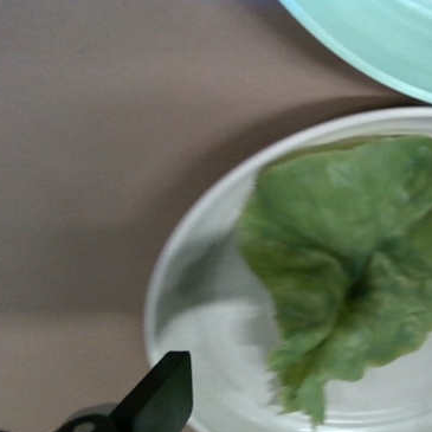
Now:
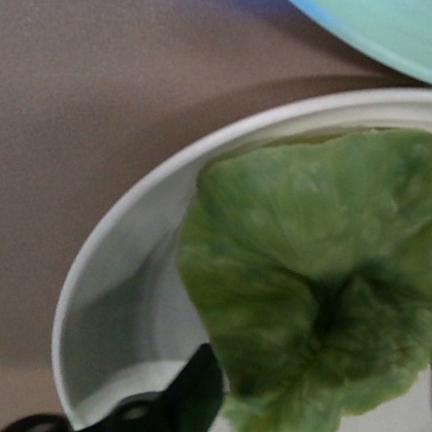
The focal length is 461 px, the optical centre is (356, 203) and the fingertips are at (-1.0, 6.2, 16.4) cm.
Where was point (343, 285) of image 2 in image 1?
[367, 260]
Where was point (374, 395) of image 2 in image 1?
[393, 350]
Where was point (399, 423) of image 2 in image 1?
[414, 378]
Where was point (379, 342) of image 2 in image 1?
[396, 307]
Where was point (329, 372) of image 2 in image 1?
[356, 330]
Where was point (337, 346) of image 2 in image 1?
[363, 309]
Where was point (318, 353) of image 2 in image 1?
[347, 314]
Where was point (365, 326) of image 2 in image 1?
[384, 293]
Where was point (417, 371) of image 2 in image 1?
[427, 331]
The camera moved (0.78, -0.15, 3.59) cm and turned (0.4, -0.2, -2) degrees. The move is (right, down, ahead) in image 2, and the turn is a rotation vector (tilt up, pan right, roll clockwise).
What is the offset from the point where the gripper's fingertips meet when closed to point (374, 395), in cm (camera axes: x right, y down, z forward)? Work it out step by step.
Match in image 1: (393, 350)
Lens distortion: small
Corrected for the turn = (393, 350) rotated by (-0.4, 0.2, 2) degrees = (389, 355)
Shift in y = 355 - 395 = -40 px
Pixels from centre = 355 - 203 = 152 px
Depth = (focal length * move down - pixels from centre * move ahead) / shift = (461 * (-0.15) - 152 * 3.59) / (-40) = (-69.15 - 545.68) / (-40) = -614.83 / (-40) = 15.4 cm
Right of the camera = (x - centre x) * depth / focal length = (374 - 356) * 15.4 / 461 = 0.6 cm
Down from the camera = (y - centre y) * depth / focal length = (395 - 203) * 15.4 / 461 = 6.4 cm
From the fingertips = (right, down, depth) - fingertips = (0.6, 6.4, 15.4) - (-1.0, 6.2, 16.4) = (1.6, 0.2, -1.0) cm
Between the fingers? yes
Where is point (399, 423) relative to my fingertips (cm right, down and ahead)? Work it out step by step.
Match in image 1: (414, 378)
Lens distortion: small
Corrected for the turn = (414, 378) rotated by (-0.4, 0.2, 2) degrees = (410, 384)
Shift in y = 384 - 423 = -39 px
Pixels from centre = 384 - 203 = 181 px
Depth = (focal length * move down - pixels from centre * move ahead) / shift = (461 * (-0.15) - 181 * 3.59) / (-39) = (-69.15 - 649.79) / (-39) = -718.94 / (-39) = 18.4 cm
Right of the camera = (x - centre x) * depth / focal length = (399 - 356) * 18.4 / 461 = 1.7 cm
Down from the camera = (y - centre y) * depth / focal length = (423 - 203) * 18.4 / 461 = 8.8 cm
From the fingertips = (right, down, depth) - fingertips = (1.7, 8.8, 18.4) - (-1.0, 6.2, 16.4) = (2.7, 2.6, 2.0) cm
Between the fingers? no
